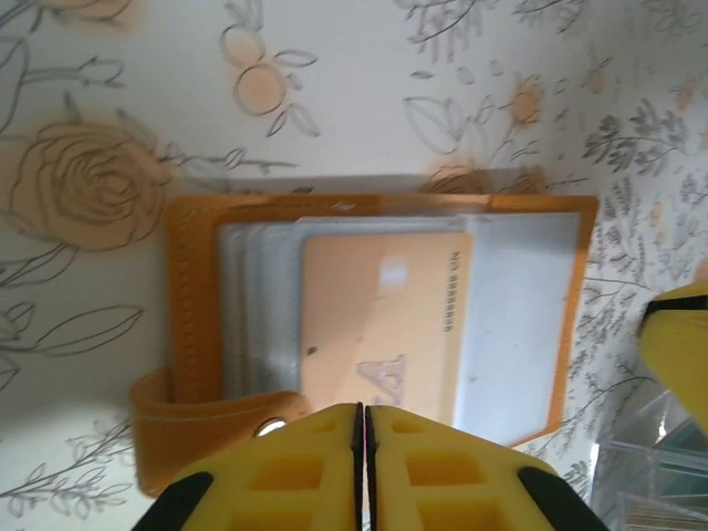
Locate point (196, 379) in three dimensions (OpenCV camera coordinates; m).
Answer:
(-0.038, 0.027, 0.102)

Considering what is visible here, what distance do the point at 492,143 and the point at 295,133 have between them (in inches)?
3.04

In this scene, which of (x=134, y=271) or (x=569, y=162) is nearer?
(x=134, y=271)

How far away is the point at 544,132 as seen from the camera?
0.552ft

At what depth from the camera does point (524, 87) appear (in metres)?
0.157

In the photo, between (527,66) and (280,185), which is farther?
(527,66)

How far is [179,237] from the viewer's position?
9.6 centimetres

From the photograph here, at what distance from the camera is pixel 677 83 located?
0.223 meters

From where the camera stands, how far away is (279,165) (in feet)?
0.361

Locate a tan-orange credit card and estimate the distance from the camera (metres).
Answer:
[376,321], 0.120 metres

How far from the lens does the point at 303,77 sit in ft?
0.357

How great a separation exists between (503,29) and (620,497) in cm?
26.7

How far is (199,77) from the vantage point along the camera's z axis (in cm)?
9.5

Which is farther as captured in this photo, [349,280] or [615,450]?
[615,450]

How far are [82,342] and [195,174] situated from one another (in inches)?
1.74

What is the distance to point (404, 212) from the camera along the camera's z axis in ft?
0.411

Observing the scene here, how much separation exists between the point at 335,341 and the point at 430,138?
0.070m

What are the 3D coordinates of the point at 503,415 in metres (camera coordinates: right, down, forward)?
(0.057, 0.059, 0.168)
